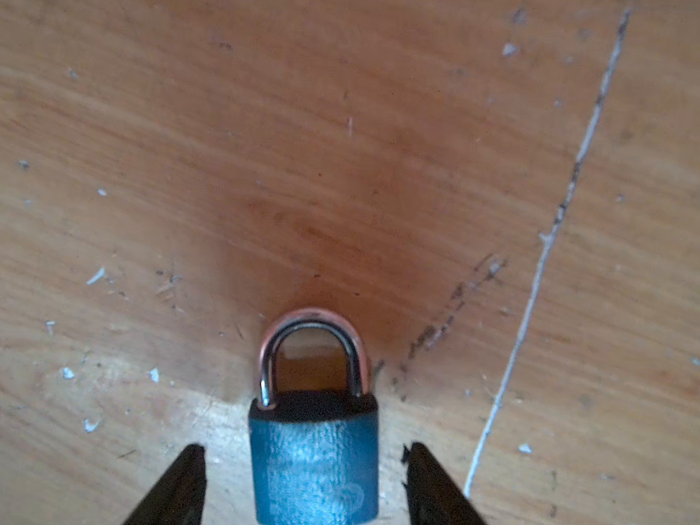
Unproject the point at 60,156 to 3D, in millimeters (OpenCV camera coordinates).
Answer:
(-79, -27, 86)

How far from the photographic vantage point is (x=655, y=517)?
0.134 metres

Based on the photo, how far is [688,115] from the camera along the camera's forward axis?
10.6 centimetres

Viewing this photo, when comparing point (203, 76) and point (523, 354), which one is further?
point (523, 354)

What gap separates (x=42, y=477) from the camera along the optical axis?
10.4 centimetres

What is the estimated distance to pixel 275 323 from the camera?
0.101 meters

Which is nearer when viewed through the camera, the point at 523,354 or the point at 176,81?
the point at 176,81

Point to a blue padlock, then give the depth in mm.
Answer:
[313, 464], 98 mm

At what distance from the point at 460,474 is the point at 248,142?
118mm

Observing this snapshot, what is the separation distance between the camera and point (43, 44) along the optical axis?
8.1 cm

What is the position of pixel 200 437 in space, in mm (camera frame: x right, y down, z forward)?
(-49, 53, 108)

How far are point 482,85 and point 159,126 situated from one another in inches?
3.38

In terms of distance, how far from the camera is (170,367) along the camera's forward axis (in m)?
0.102

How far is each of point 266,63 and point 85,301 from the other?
0.082 metres

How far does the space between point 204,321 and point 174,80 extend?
2.48 inches

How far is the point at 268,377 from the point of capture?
100 mm

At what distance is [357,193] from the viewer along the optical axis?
3.90 inches
